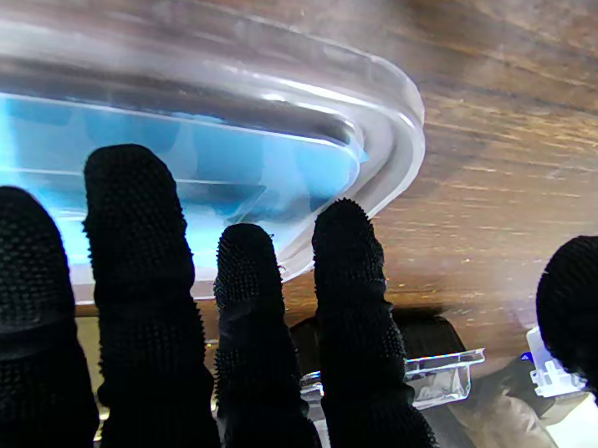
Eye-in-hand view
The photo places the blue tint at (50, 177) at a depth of 8.4 centimeters.
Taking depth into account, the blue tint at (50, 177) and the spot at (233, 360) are 5.1 centimeters apart.
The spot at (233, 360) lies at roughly 8.9 centimeters from the camera.
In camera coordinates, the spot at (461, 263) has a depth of 23.5 centimeters.
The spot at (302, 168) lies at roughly 10.2 centimeters from the camera.
